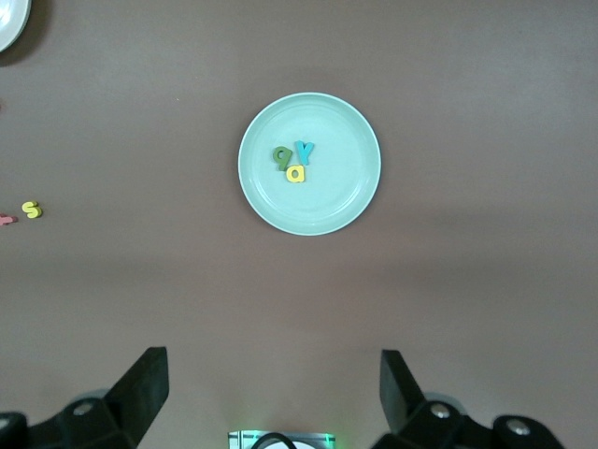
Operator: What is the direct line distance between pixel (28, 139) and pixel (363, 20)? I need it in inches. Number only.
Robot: 19.8
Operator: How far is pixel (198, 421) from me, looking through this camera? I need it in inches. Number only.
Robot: 25.9
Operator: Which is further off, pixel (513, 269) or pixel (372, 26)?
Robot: pixel (513, 269)
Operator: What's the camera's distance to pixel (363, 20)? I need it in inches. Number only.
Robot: 18.8
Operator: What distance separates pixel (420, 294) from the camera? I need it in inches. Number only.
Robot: 23.0
